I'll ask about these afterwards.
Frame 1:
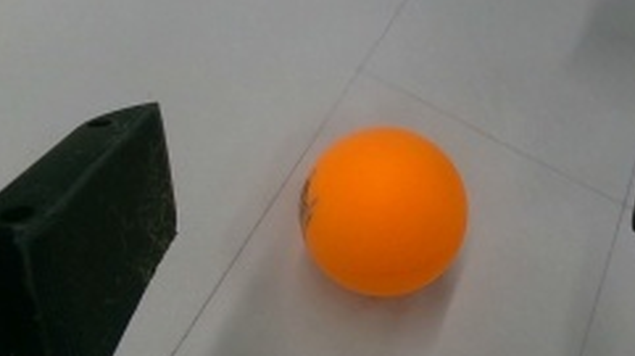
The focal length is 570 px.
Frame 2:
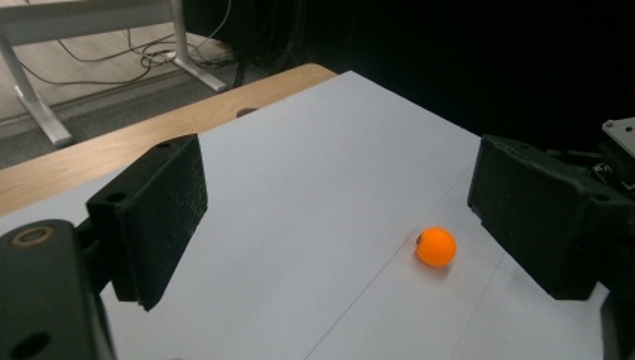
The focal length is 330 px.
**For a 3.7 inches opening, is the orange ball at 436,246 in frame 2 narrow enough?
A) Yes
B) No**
A

